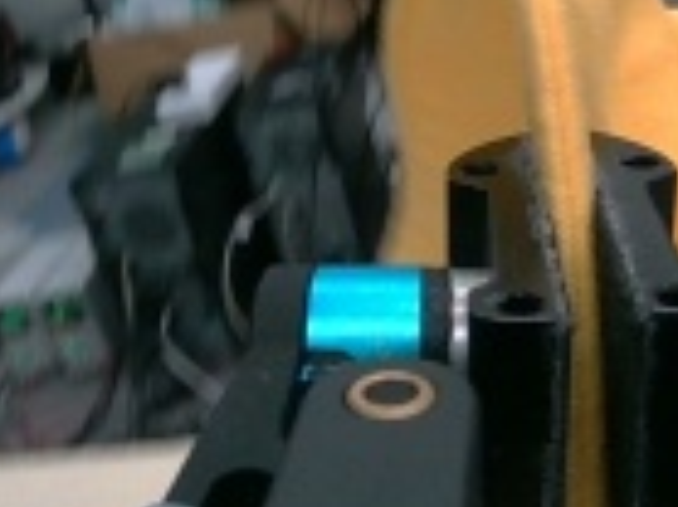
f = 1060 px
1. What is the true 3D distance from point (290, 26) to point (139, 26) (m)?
~0.37 meters
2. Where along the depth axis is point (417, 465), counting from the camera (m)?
~0.06 meters
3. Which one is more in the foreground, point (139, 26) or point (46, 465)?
point (46, 465)
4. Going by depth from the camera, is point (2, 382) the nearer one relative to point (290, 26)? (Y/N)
Y
